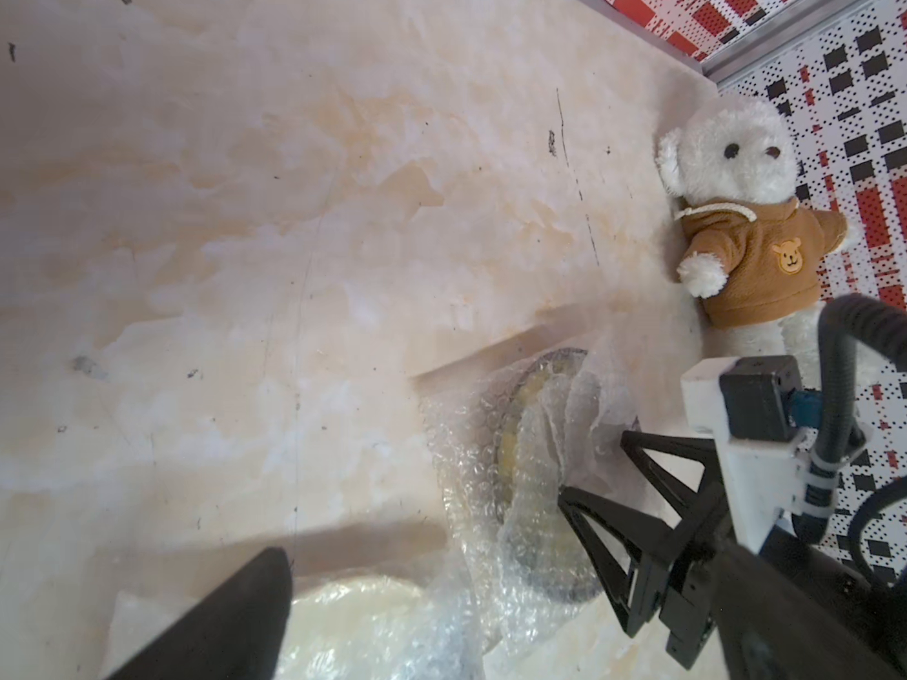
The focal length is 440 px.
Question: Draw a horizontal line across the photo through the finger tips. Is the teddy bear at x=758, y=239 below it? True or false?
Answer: False.

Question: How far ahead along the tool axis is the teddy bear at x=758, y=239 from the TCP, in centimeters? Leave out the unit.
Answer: 34.4

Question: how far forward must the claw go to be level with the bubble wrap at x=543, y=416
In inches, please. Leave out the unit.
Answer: 7.0

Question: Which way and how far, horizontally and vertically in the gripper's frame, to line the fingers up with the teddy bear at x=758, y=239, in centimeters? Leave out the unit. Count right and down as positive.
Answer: (24.8, 3.1)

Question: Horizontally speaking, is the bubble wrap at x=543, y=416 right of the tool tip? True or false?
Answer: True.

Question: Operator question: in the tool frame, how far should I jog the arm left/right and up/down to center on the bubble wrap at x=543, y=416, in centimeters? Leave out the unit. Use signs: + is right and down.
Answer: (3.0, 10.0)

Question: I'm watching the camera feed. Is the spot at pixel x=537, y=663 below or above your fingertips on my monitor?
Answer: Below.

